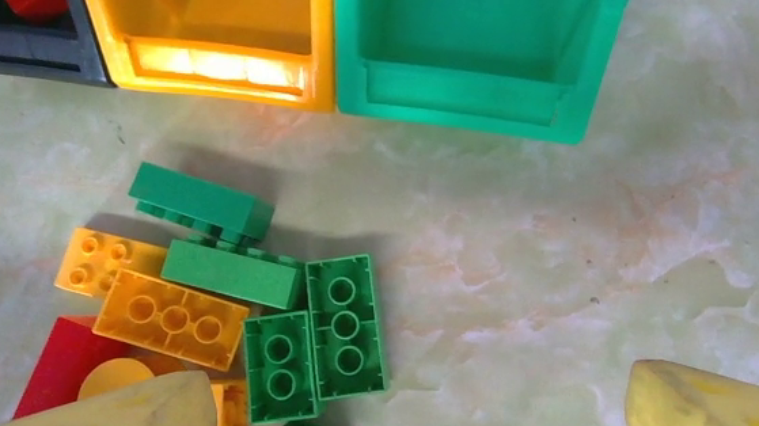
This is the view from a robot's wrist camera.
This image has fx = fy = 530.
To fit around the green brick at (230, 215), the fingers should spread 0.9in.
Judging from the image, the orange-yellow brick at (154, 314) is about 2.5in long.
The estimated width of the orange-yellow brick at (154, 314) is 1.2in.
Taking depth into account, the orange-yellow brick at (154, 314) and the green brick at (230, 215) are 2.3in apart.
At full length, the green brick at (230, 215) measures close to 2.7in.
